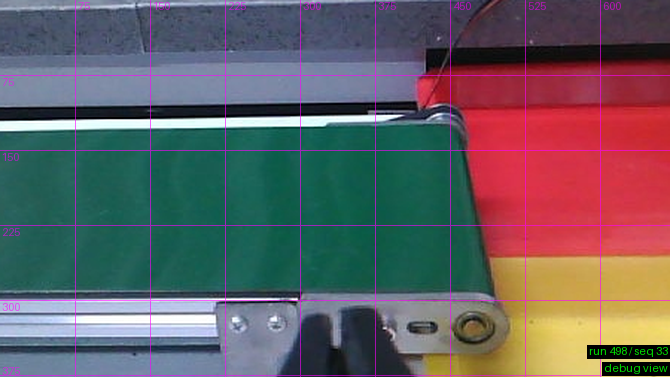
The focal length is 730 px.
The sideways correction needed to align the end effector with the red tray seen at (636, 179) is 0.19 m to the right.
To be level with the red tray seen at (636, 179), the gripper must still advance 0.35 m.
